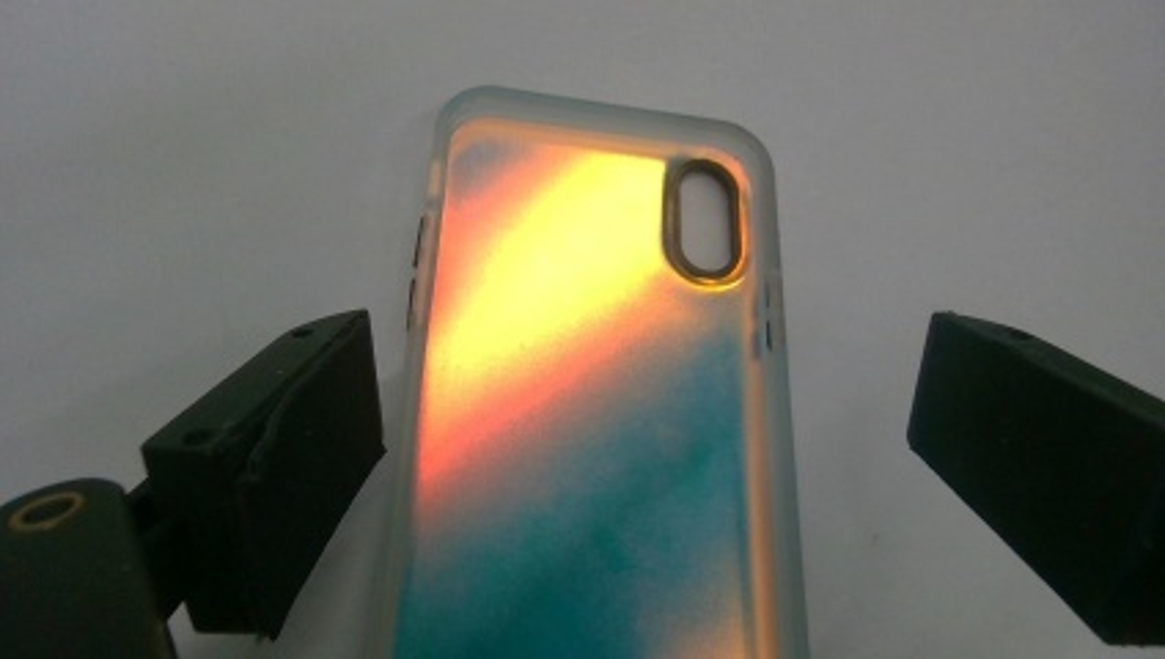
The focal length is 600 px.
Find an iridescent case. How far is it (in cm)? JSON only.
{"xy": [597, 523], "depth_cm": 11.4}
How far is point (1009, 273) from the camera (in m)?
0.154
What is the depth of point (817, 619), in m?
0.117
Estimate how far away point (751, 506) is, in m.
0.121
